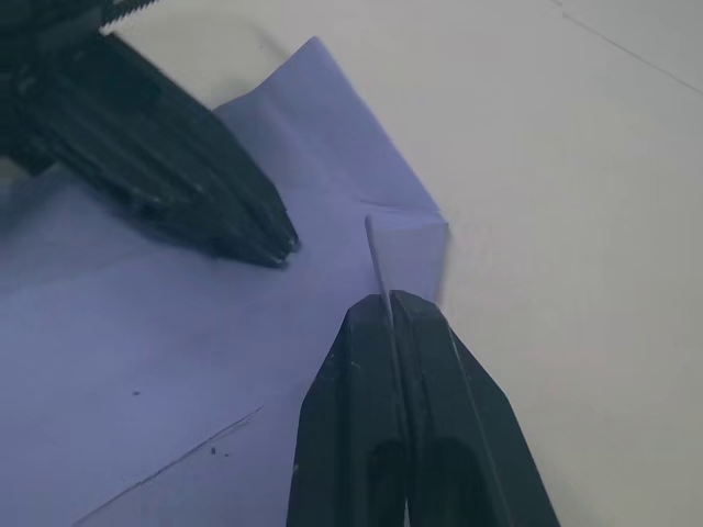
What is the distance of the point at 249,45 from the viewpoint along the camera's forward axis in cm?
15.7

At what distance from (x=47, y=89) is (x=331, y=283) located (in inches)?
3.08

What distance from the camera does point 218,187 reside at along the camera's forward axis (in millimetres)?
100

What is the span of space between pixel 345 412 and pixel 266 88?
0.117m

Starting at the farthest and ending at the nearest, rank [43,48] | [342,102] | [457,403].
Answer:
[342,102] > [43,48] > [457,403]

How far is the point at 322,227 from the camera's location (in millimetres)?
122

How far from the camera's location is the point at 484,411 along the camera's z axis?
63 millimetres

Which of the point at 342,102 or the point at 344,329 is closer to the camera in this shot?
the point at 344,329

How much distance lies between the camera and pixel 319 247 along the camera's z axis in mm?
118

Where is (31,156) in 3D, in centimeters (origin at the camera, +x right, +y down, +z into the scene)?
(-7.6, -2.4, 10.0)

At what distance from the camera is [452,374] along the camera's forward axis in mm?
66

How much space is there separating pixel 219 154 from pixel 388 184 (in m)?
0.052

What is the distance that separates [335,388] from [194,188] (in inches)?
2.29

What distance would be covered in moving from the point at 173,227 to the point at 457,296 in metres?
0.075

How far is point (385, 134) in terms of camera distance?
0.475 ft

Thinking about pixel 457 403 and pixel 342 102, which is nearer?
pixel 457 403

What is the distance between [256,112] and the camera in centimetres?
14.0

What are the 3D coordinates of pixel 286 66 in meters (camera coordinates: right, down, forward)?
(-0.022, -0.066, 0.147)

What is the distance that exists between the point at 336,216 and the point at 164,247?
0.047 metres

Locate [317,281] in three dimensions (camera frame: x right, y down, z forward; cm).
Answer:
(-0.9, 0.6, 11.3)

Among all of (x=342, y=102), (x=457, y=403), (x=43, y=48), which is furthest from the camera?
(x=342, y=102)

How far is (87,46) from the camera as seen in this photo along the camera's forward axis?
9.8cm
